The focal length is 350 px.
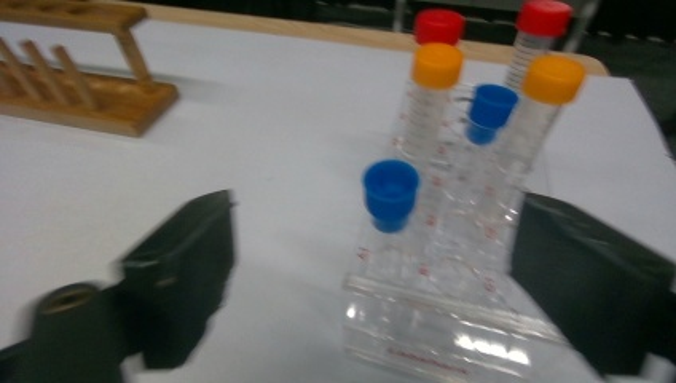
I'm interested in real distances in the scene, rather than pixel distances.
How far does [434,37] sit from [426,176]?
0.207 ft

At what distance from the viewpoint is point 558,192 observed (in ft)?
0.83

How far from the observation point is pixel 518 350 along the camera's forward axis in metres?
0.14

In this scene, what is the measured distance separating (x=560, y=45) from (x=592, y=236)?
2.10m

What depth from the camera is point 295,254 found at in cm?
21.9

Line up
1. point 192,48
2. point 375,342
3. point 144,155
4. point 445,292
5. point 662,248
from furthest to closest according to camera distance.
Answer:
point 192,48 → point 144,155 → point 662,248 → point 375,342 → point 445,292

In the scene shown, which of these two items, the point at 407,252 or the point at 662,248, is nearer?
the point at 407,252

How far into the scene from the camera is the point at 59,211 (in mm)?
246

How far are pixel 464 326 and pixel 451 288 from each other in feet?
0.06

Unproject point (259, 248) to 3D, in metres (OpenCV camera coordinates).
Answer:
(-0.050, 0.037, 0.223)

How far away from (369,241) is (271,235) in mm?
104

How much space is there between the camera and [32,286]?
0.676 ft

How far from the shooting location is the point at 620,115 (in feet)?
1.03

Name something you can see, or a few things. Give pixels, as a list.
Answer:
- clear rack (447, 335)

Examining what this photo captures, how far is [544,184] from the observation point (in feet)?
0.85

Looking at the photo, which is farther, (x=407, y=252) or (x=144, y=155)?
(x=144, y=155)

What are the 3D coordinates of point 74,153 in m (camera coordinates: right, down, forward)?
(-0.221, -0.031, 0.289)

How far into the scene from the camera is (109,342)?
0.161 ft
